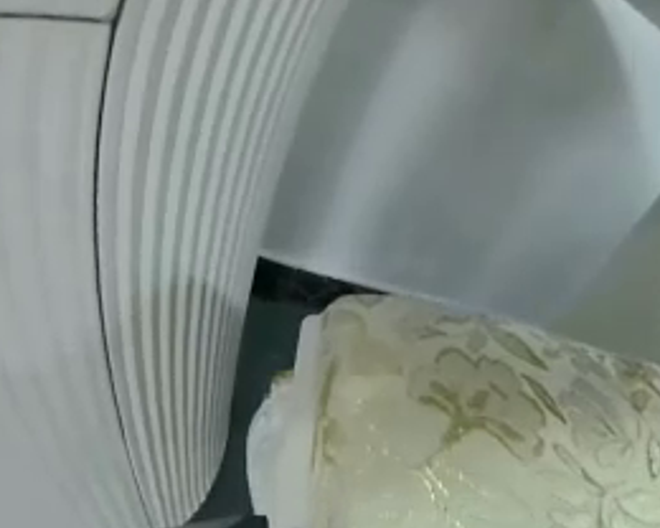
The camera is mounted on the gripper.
Question: Find the real distance, not the image one, between the spot at pixel (x=623, y=288) and the spot at pixel (x=526, y=69). Use m. Reply in plain English.
Answer: I get 0.380 meters.

Question: From this vantage point, how far off is the spot at pixel (x=623, y=288) in m? Reply in plain English.
Answer: About 0.361 meters from the camera.

Question: Tell me the distance from the viewpoint to the spot at pixel (x=432, y=21). Use m. Reply in plain English.
Answer: Maybe 0.511 meters.

Question: Work out how far the spot at pixel (x=244, y=402) is from the camera's viewpoint. Use m. Reply in plain English.
Answer: Its depth is about 0.583 meters.

Question: Camera distance of the spot at pixel (x=138, y=328) in m? Reply in plain English.
Answer: It's 0.215 meters away.

Question: Along the viewing direction, how far away is the spot at pixel (x=526, y=69) in m? Reply in plain English.
Answer: The depth is 0.524 meters.

Question: The spot at pixel (x=592, y=29) — depth in m? Reply in plain English.
Answer: It's about 0.469 meters away.

Question: How far are the spot at pixel (x=432, y=21) and the spot at pixel (x=356, y=232) from each other in m? Reply in plain English.
Answer: Looks like 0.363 meters.

